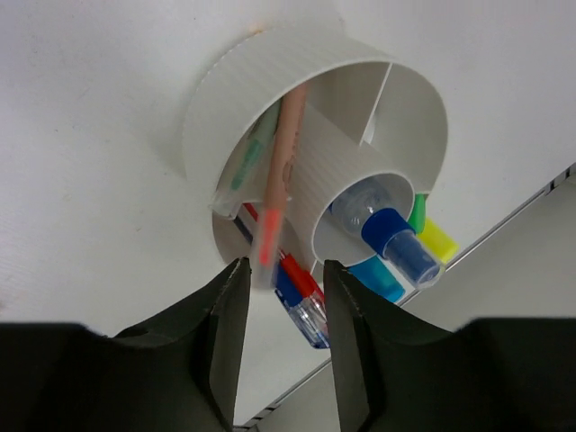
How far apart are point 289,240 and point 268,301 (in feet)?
0.630

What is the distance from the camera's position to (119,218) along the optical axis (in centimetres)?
25.4

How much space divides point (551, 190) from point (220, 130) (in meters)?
0.626

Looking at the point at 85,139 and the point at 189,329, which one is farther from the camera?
the point at 85,139

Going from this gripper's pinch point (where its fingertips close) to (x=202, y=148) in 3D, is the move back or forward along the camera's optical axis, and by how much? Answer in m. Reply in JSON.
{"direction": "forward", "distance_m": 0.024}

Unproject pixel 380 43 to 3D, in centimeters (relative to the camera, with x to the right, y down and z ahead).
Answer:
(6.9, -12.4, 25.6)

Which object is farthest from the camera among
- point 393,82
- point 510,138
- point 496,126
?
point 510,138

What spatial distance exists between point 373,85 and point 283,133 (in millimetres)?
48

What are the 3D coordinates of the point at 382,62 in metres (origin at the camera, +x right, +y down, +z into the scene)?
(0.044, -0.068, 0.157)

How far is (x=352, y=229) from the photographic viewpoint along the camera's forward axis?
18.7 cm

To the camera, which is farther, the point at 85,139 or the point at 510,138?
the point at 510,138

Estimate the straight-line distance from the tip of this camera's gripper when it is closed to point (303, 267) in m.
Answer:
0.080

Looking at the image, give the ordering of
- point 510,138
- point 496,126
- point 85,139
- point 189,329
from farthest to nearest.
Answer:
1. point 510,138
2. point 496,126
3. point 85,139
4. point 189,329

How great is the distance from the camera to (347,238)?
0.201 meters

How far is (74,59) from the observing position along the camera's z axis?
7.31 inches

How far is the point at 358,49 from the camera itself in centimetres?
16.1

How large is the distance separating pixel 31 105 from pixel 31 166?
3.8 centimetres

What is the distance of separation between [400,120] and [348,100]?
58 mm

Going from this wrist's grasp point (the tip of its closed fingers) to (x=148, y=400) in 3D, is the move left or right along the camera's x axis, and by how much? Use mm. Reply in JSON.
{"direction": "left", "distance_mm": 21}

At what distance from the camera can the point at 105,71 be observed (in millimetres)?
195

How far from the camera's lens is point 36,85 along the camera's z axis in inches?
7.30

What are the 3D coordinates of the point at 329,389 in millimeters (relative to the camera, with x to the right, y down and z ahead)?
(83, 322, 649)

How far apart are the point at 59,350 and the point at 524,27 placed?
1.294ft

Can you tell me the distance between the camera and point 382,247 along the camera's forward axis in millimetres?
173

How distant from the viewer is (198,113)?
18.8cm

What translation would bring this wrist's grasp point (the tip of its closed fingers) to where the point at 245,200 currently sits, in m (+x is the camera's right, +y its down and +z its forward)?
(-0.018, -0.027, 0.016)

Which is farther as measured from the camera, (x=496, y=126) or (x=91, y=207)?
(x=496, y=126)
